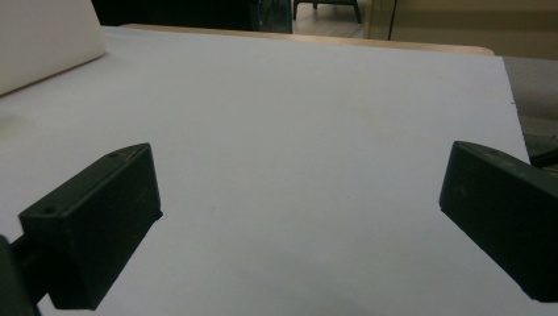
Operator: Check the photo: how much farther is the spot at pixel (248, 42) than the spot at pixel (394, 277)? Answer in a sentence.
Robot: It's 0.322 m farther away.
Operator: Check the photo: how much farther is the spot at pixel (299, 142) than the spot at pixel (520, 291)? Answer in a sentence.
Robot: It's 0.105 m farther away.
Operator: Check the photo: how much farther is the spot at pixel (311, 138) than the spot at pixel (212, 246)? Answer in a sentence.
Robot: It's 0.074 m farther away.
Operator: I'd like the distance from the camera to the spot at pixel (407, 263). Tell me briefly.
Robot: Estimated at 0.142 m.
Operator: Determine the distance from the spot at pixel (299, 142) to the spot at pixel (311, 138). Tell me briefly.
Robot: Close to 0.011 m.
